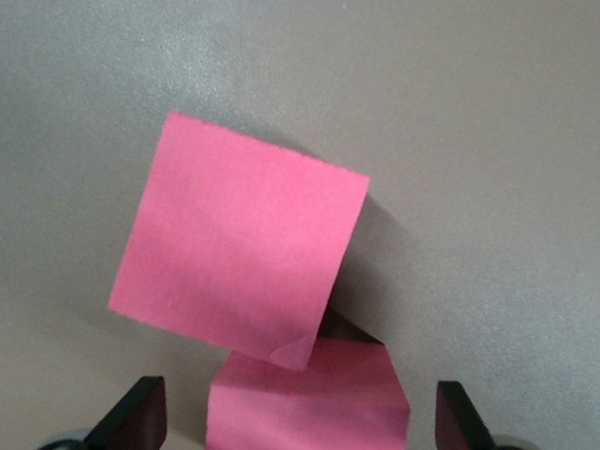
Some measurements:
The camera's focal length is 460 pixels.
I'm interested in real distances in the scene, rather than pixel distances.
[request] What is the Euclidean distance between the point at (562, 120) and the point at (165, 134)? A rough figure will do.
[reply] 16 cm
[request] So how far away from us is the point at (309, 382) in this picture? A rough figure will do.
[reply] 14 cm
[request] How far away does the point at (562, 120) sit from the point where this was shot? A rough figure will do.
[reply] 18 cm
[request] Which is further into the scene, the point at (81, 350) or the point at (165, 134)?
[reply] the point at (81, 350)
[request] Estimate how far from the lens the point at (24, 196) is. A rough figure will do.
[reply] 19 cm
